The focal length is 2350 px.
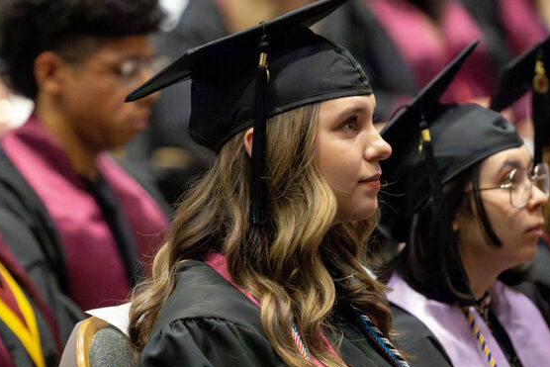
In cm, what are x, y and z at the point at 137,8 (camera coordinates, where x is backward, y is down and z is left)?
(-753, -56, 44)

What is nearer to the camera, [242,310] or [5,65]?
[242,310]

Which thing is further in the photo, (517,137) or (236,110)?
(517,137)

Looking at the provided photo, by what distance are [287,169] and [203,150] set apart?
16.8 ft

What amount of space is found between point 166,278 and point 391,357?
1.76ft

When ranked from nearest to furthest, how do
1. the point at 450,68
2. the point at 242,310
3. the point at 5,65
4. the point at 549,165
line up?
the point at 242,310 < the point at 450,68 < the point at 549,165 < the point at 5,65

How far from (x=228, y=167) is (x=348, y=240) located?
18.9 inches

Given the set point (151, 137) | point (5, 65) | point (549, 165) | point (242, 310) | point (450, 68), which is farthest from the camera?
point (151, 137)

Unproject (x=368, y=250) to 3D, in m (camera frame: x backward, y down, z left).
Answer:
(-5.55, 0.16, -0.22)

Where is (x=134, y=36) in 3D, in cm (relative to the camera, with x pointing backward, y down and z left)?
(-755, -47, 45)

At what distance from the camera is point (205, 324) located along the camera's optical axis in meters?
3.98

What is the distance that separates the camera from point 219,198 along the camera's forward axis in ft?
14.6

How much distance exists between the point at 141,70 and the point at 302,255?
10.6 ft

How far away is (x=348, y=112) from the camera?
4.38 metres

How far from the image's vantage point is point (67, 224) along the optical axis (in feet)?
24.0

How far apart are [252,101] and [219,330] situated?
1.86 feet

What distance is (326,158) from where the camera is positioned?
4.36m

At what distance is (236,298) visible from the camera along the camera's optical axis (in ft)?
13.6

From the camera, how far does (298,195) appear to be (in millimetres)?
4353

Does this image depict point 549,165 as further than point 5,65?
No

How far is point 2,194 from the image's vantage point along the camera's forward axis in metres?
7.34

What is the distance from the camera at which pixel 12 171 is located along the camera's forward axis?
7398 millimetres

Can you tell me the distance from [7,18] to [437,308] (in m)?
2.76
